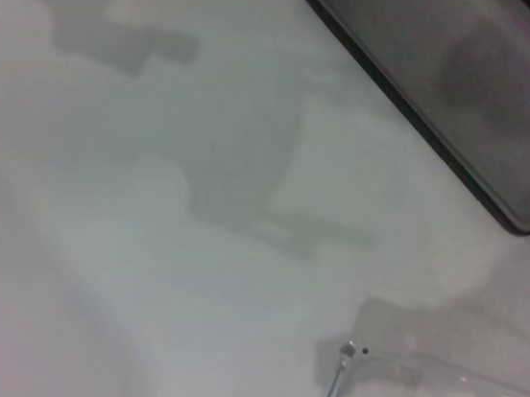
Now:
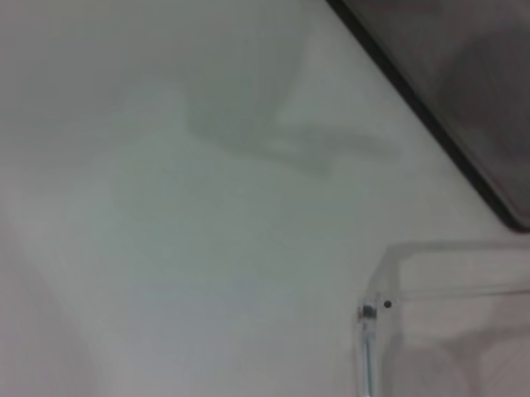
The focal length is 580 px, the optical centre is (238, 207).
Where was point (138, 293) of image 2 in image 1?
[181, 303]
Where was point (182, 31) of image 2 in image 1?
[207, 63]
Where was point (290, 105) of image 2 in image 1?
[309, 126]
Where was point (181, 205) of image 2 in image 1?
[215, 221]
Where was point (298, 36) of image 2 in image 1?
[312, 63]
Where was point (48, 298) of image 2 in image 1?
[99, 311]
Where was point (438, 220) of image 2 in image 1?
[449, 224]
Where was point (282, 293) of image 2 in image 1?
[312, 297]
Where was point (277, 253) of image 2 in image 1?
[305, 261]
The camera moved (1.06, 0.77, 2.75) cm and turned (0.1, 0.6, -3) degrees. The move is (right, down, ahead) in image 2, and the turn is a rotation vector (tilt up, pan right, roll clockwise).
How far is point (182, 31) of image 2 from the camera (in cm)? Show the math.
In image 1: (207, 63)
Lens distortion: small
Corrected for the turn = (207, 63) rotated by (-0.1, -0.6, 3) degrees = (208, 62)
Parallax in y = 62 − 31 = 31 px
Pixels from centre = 62 − 207 = -145 px
Depth = (focal length × move down − pixels from centre × move ahead) ÷ parallax = (580 × 0.77 − (-145) × 2.75) ÷ 31 = (446.6 − (-398.75)) ÷ 31 = 845.35 ÷ 31 = 27.3 cm
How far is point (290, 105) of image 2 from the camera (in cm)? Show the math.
In image 1: (309, 126)
Lens distortion: small
Corrected for the turn = (309, 126) rotated by (-0.1, -0.6, 3) degrees = (307, 131)
Parallax in y = 131 − 105 = 26 px
Pixels from centre = 131 − 207 = -76 px
Depth = (focal length × move down − pixels from centre × move ahead) ÷ parallax = (580 × 0.77 − (-76) × 2.75) ÷ 26 = (446.6 − (-209)) ÷ 26 = 655.6 ÷ 26 = 25.2 cm
